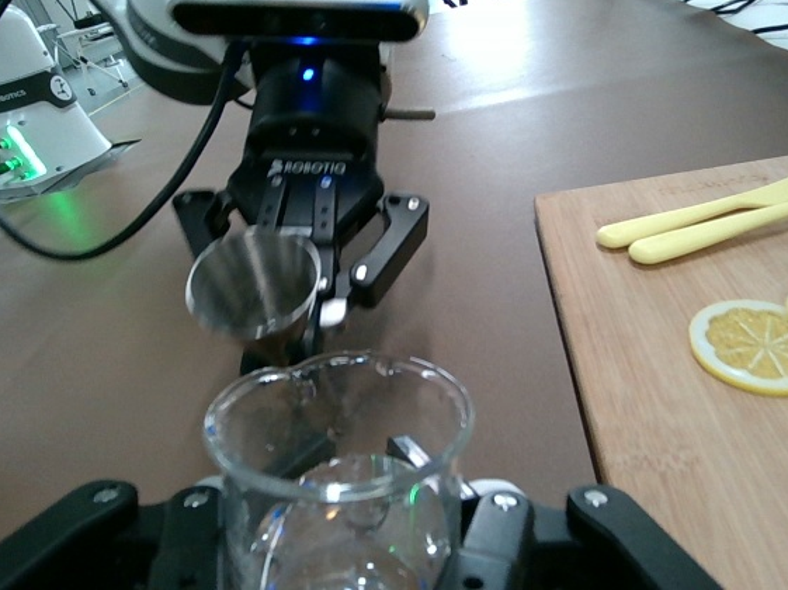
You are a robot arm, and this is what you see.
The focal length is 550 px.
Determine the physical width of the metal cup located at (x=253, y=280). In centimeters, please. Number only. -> 4.3
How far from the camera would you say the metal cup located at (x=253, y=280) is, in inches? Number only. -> 8.0
